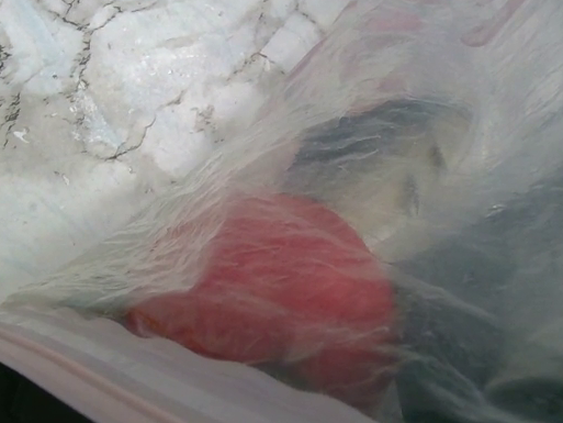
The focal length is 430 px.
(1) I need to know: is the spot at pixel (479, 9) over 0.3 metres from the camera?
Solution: No
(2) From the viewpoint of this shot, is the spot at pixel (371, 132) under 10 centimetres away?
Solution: No
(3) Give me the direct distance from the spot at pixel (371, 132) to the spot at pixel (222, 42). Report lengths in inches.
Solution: 4.2 inches or so.
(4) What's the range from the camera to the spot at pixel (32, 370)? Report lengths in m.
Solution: I'd say 0.075 metres.
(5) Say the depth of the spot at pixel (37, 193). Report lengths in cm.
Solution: 18.9 centimetres or so.
